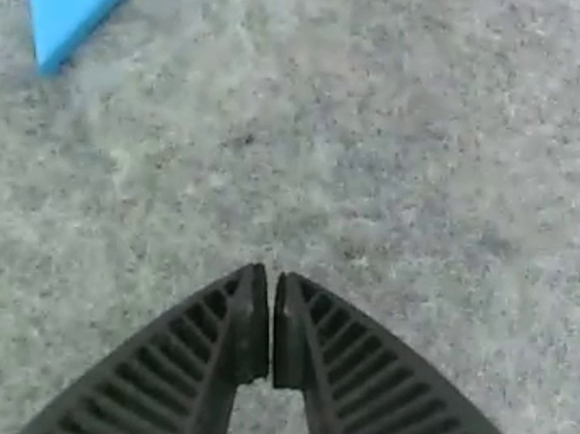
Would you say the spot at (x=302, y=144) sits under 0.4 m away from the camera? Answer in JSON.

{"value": true}

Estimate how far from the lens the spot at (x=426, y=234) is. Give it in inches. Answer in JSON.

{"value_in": 6.9}

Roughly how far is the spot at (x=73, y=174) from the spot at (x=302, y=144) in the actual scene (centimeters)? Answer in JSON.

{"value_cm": 5.1}

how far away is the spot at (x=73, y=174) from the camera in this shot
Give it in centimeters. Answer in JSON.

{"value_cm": 15.7}

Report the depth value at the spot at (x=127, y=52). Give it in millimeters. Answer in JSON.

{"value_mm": 163}

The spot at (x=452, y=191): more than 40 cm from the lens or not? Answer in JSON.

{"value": false}

